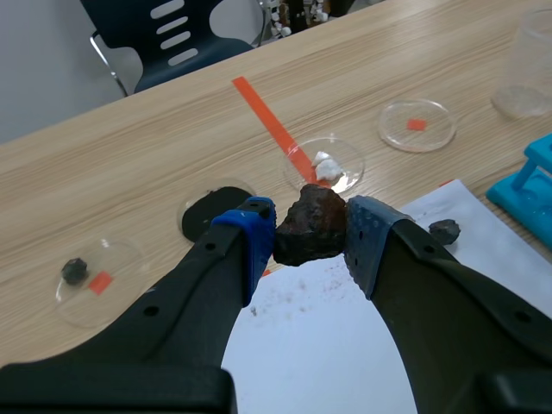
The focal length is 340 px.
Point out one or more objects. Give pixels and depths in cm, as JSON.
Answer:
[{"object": "table", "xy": [130, 165], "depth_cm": 43.6}]

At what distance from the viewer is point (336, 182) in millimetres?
378

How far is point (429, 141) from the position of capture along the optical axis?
15.64 inches

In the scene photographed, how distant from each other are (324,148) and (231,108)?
158 mm

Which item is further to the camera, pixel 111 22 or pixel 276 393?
pixel 111 22

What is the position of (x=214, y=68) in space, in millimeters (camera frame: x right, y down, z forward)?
(-105, -236, 550)

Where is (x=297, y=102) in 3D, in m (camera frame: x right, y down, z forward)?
(0.025, -0.155, 0.472)

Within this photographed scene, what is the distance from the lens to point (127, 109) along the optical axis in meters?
0.512

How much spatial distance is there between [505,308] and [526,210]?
0.299 meters

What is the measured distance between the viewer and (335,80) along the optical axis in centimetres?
49.1

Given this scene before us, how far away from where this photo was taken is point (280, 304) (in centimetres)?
30.4

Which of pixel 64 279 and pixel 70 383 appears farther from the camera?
pixel 64 279

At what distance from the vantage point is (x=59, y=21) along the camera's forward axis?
0.890 m

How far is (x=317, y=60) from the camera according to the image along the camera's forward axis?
52.6 cm

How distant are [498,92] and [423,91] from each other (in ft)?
0.290

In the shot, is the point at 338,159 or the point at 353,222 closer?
the point at 353,222

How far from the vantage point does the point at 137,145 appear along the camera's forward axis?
1.503ft

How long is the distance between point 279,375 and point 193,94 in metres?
0.416
